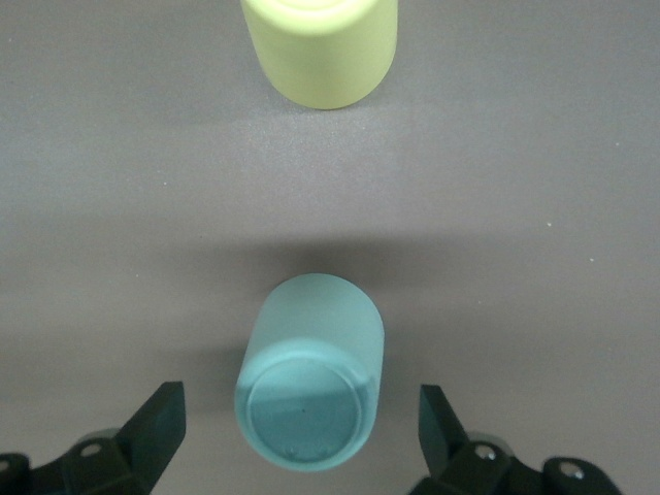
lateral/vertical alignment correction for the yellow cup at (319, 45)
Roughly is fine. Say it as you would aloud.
Zero inches right, five inches up

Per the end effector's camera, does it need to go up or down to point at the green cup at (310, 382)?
Up

